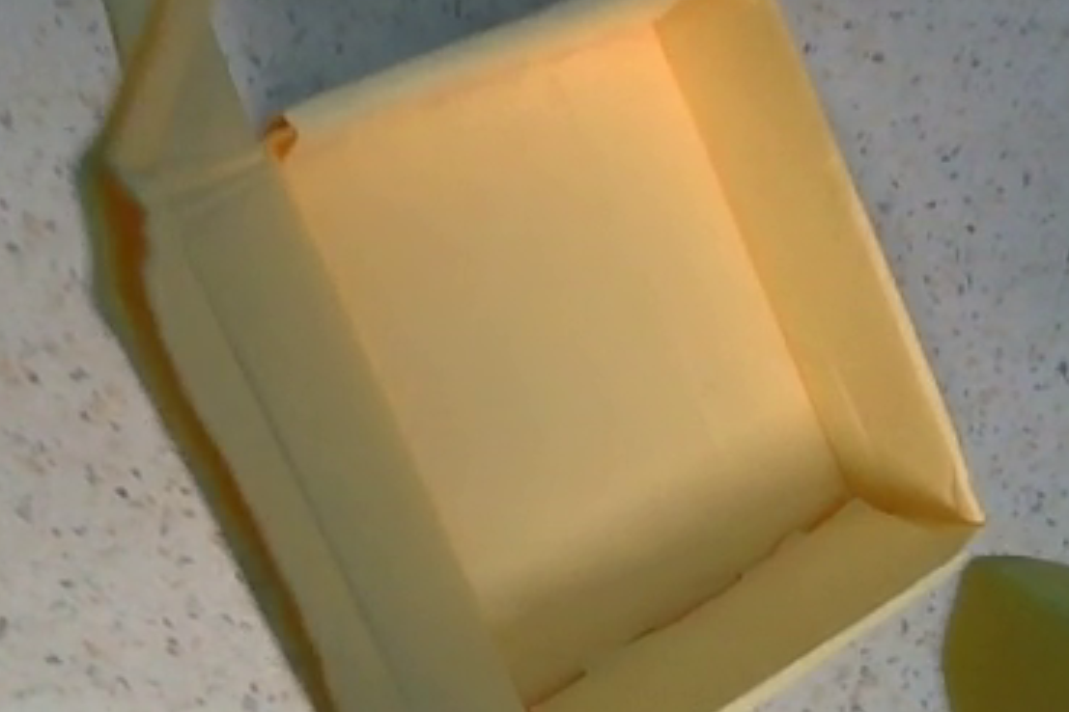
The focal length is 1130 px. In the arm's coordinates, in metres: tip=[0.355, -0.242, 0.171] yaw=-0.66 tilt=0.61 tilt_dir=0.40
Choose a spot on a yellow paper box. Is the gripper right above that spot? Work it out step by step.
Yellow paper box: at (522, 342)
Where the gripper would land: (214, 388)
Error right in the picture ≈ 0.071 m
Error up in the picture ≈ 0.008 m
Picture right, in the arm's axes = (cos(yaw), sin(yaw)) = (cos(-0.66), sin(-0.66)) = (0.790, -0.613)
Picture up, in the arm's axes = (-sin(yaw), cos(yaw)) = (0.613, 0.790)
Move = error right * picture right + error up * picture up = 0.071 * (0.790, -0.613) + 0.008 * (0.613, 0.790) = (0.061, -0.037) m
Goal = tip + move = (0.355, -0.242) + (0.061, -0.037) = (0.416, -0.279) m
Length of the move = sqrt(0.061^2 + (-0.037)^2) = 0.071 m
Lined up (within 0.02 m)? 0.071 >= 0.02, so no
